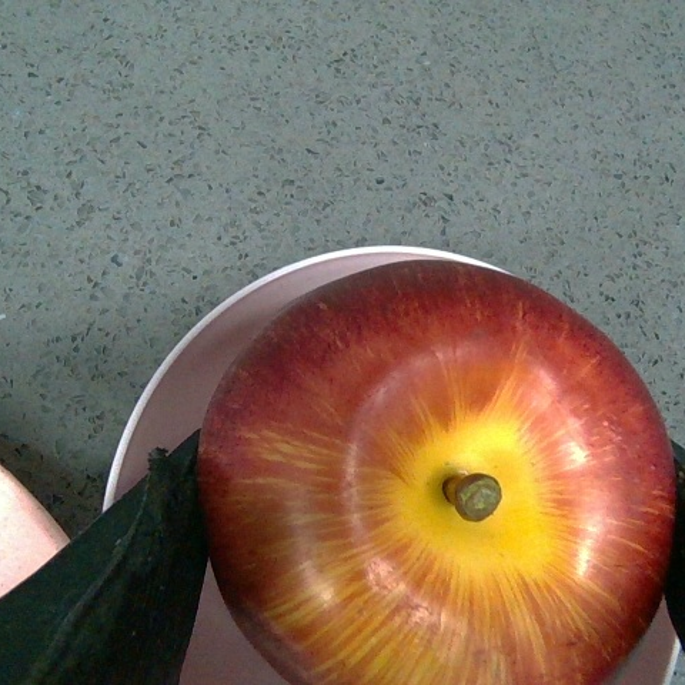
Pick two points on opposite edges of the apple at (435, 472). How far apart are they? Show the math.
Real span: about 6.9 cm
Edges: (197, 472), (674, 472)
Apparent span = 674 - 197 = 477 px
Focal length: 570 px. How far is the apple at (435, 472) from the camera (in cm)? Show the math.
Distance from the camera = focal length * real span / apparent span = 570 * 6.9 / 477 = 8.2 cm
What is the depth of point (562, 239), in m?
0.196
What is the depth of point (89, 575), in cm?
6.5
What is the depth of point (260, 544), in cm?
7.3
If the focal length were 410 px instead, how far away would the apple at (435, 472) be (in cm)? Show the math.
Distance from the camera = focal length * real span / apparent span = 410 * 6.9 / 477 = 5.9 cm
